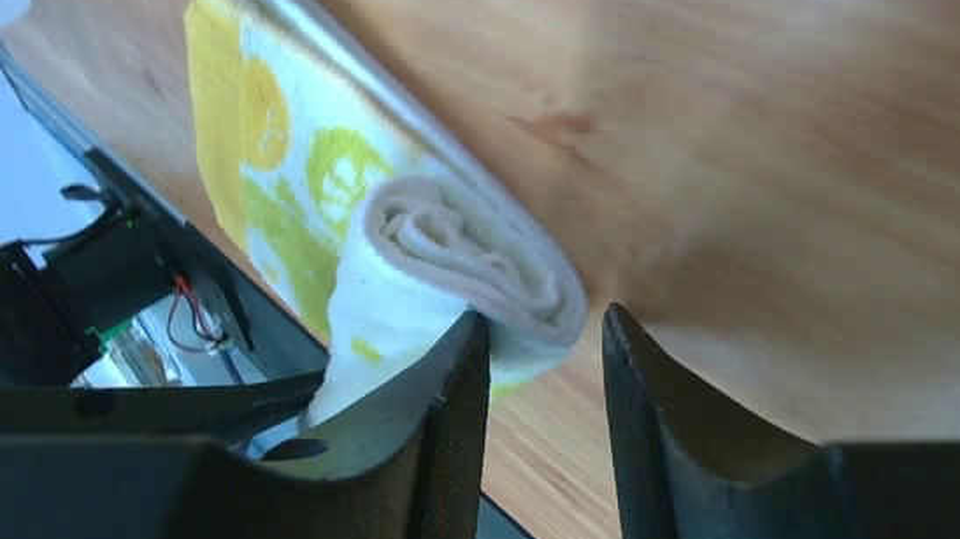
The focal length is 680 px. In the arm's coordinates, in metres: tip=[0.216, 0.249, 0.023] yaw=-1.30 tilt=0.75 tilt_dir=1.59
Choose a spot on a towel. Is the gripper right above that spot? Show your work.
Towel: pixel (476, 267)
Where the gripper would land: (548, 318)
Offset right in the image: about -0.015 m
Offset up in the image: about 0.009 m
Image right, in the arm's axes = (cos(yaw), sin(yaw)) = (cos(-1.30), sin(-1.30)) = (0.267, -0.964)
Image up, in the arm's axes = (-sin(yaw), cos(yaw)) = (0.964, 0.267)
Move = offset right * image right + offset up * image up = -0.015 * (0.267, -0.964) + 0.009 * (0.964, 0.267) = (0.005, 0.017) m
Goal = tip + move = (0.216, 0.249) + (0.005, 0.017) = (0.221, 0.266) m
Distance to move = sqrt(0.005^2 + 0.017^2) = 0.018 m
Lined up (within 0.02 m)? 0.018 < 0.02, so yes
